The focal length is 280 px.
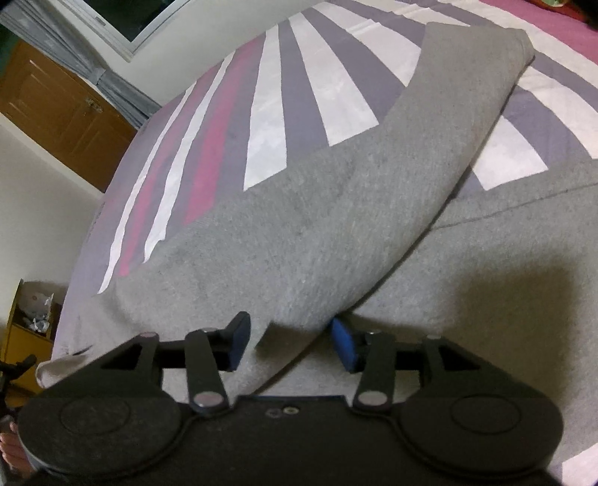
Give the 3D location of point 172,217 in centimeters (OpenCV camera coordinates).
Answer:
(-19.4, -5.9, 40.8)

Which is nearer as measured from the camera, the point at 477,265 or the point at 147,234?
the point at 477,265

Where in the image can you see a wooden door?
(56,112)

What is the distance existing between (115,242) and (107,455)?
2.048 feet

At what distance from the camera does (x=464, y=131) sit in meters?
0.17

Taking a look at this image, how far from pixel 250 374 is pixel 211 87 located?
85.0 centimetres

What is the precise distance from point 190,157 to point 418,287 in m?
0.48

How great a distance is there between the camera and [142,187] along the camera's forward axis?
592 mm

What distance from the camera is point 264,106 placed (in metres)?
0.42

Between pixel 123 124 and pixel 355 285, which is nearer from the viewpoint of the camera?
pixel 355 285

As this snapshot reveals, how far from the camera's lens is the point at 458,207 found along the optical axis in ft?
0.55

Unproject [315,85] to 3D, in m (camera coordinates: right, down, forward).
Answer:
(0.031, -0.255, 0.364)

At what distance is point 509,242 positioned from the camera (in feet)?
0.46

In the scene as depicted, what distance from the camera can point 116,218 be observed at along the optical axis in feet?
2.02

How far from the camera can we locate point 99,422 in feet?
0.13

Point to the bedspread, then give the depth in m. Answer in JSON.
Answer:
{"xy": [283, 97], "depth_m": 0.399}

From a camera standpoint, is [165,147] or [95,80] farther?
[95,80]

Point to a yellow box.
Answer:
[24,332]

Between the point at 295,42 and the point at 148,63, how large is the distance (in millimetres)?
1484

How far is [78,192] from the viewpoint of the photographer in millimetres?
1884
